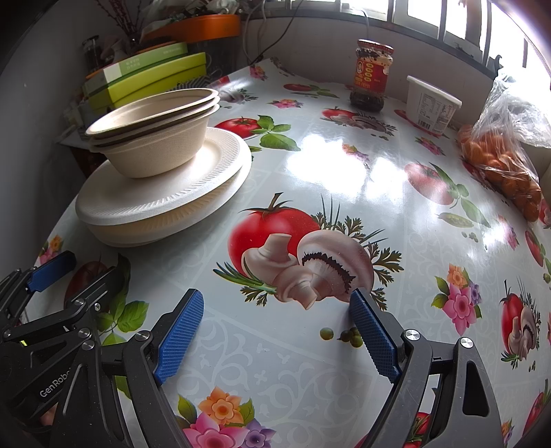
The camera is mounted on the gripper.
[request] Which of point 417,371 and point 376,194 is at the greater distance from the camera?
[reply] Out of point 417,371 and point 376,194, the one further from the camera is point 376,194.
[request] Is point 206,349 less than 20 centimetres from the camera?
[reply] yep
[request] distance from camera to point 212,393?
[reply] The distance between the lens and point 212,393 is 8.7 centimetres.
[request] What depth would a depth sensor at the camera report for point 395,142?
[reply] The distance between the camera and point 395,142 comes out to 23.6 centimetres.
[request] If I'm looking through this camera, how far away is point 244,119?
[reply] The distance from the camera to point 244,119 is 26.7 centimetres.
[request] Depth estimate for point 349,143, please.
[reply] The camera is separated from point 349,143 by 22.5 centimetres.
